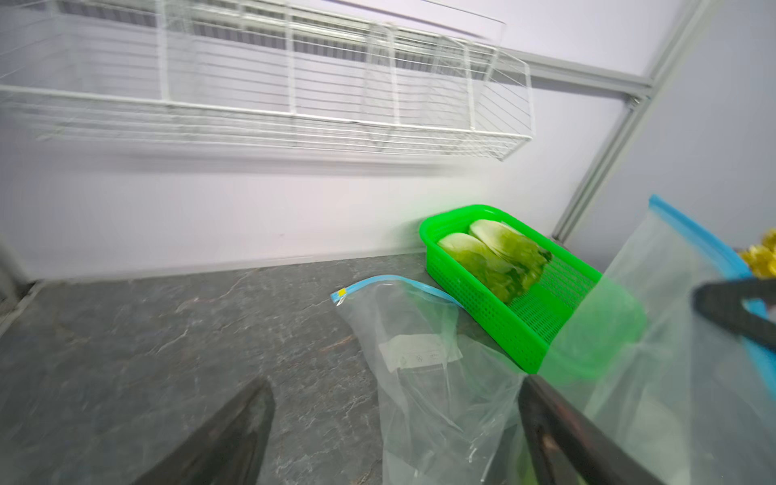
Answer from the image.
fingertips to the blue zip strip at [338, 295] ... 16.8 in
claw tip to the green basket at [524, 325] distance ... 14.3 in
